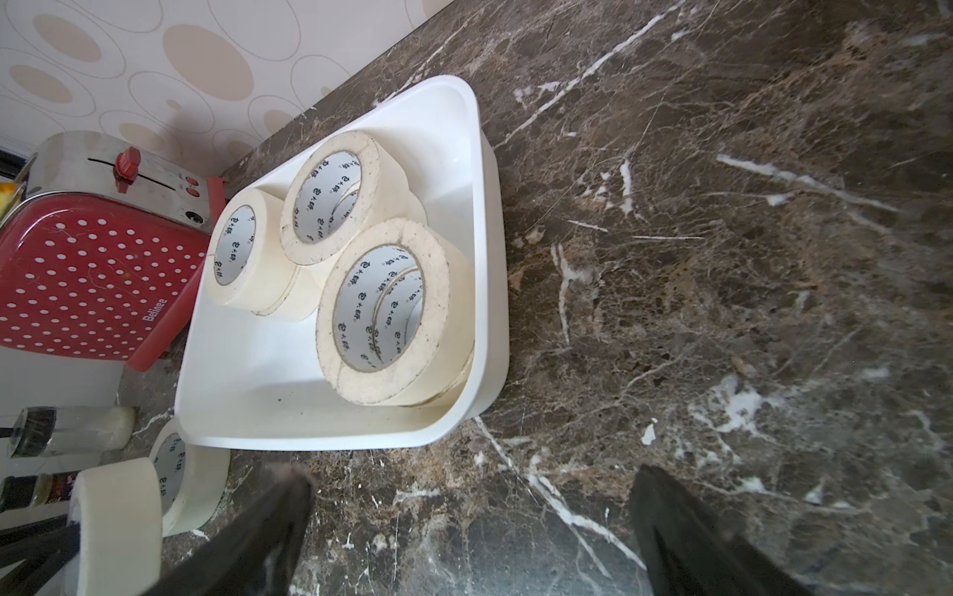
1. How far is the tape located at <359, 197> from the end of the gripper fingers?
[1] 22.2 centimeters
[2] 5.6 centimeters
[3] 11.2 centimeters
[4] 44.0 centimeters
1
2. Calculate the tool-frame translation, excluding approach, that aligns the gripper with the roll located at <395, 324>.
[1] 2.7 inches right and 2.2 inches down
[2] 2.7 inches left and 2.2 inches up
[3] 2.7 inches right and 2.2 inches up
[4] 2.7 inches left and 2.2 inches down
4
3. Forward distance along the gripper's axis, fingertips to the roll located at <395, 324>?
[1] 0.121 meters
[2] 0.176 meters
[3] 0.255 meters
2
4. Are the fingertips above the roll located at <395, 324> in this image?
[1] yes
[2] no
2
